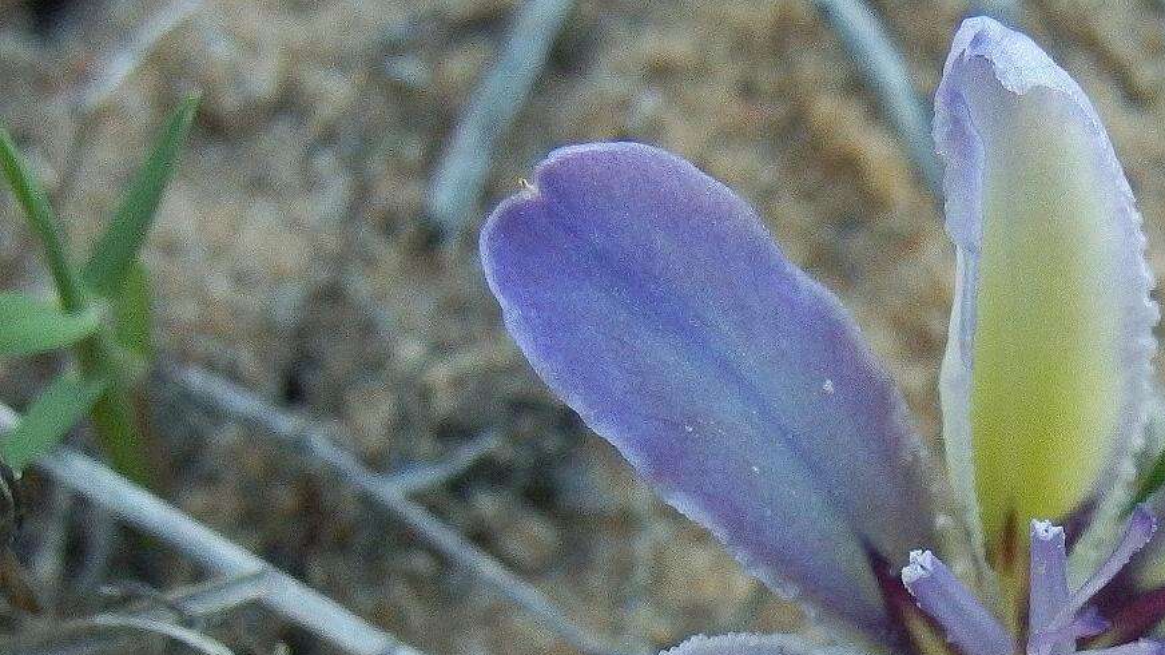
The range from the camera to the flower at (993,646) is 13.0 centimeters.
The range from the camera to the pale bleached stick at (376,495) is 15.6 centimeters.
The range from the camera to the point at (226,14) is 17.1 centimeters.
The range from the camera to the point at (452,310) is 16.6 centimeters.
